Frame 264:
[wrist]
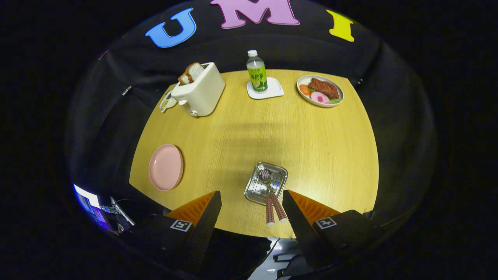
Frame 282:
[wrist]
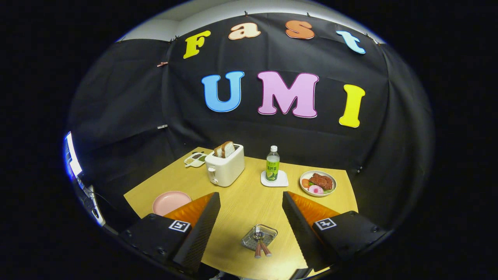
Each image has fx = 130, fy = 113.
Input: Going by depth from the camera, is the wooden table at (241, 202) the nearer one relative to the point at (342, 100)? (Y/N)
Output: Y.
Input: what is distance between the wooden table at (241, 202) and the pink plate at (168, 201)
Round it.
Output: Around 14 inches, point to point.
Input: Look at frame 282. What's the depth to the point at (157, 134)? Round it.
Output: Depth: 40 inches.
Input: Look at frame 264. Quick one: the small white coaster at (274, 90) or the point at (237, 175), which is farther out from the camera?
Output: The small white coaster at (274, 90) sits farther back.
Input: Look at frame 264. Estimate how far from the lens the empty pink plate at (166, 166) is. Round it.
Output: Around 17 inches.
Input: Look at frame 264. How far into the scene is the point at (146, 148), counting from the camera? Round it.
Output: The depth is 21 inches.
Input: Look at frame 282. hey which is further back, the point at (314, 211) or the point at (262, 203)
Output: It would be the point at (262, 203).
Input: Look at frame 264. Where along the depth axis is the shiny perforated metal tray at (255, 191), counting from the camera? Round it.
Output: Maybe 13 inches.
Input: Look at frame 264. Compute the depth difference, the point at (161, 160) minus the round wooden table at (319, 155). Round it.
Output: 4 inches behind.
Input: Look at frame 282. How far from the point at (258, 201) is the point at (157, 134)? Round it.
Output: 47 inches or so.
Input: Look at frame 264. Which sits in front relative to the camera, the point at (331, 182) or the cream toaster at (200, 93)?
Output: The point at (331, 182) is closer.
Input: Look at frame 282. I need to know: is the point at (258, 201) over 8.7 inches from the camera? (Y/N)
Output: Y.
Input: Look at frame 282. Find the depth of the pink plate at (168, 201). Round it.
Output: Somewhere near 18 inches.
